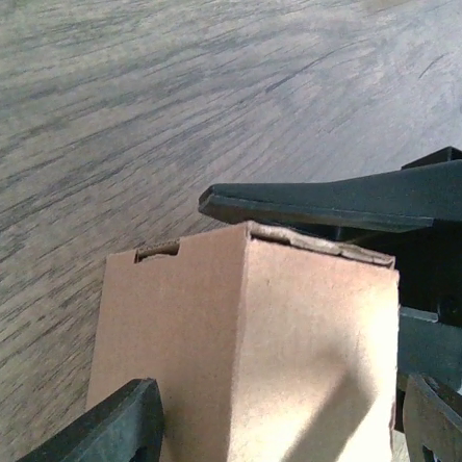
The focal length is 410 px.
depth from camera for the box @ (261, 327)
Give it in m. Tell me briefly. The z-distance from the camera to the box @ (261, 327) is 0.08 metres.
